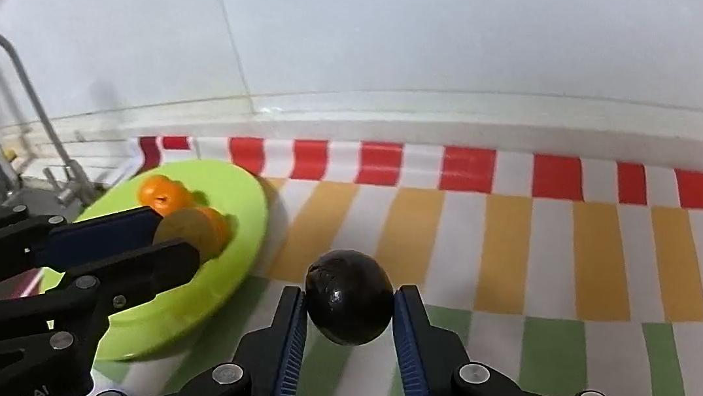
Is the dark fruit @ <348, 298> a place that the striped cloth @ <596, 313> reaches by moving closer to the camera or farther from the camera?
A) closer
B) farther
A)
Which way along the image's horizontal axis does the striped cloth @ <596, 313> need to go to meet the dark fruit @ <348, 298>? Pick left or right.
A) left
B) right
A)
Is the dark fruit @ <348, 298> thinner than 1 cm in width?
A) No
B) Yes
A)
